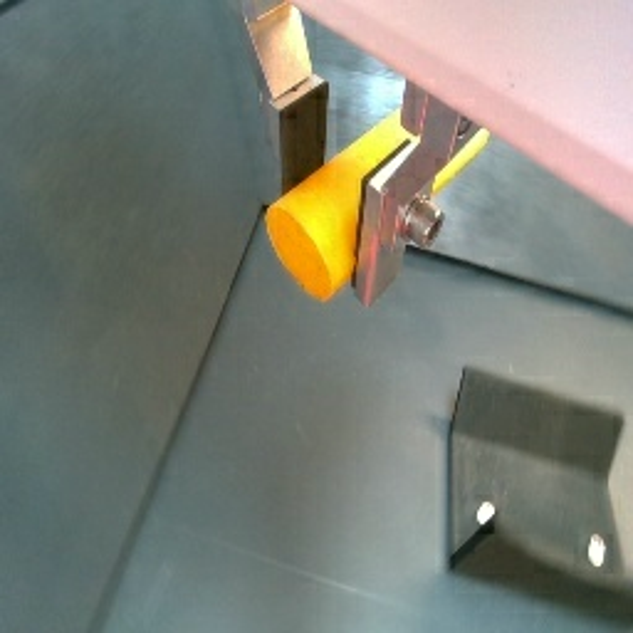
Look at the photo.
depth at the spot at 253,191: 40.3 centimetres
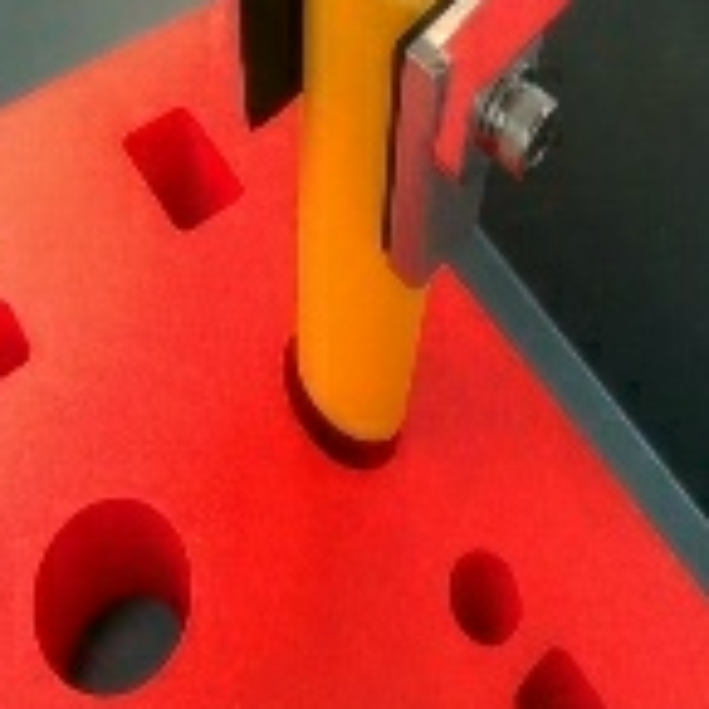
depth at the spot at 36,41: 31.2 centimetres
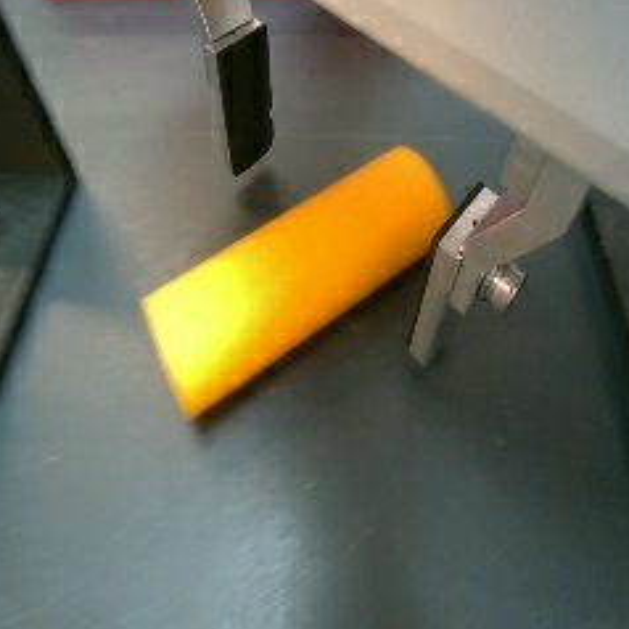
depth at the spot at 376,506: 11.8 centimetres
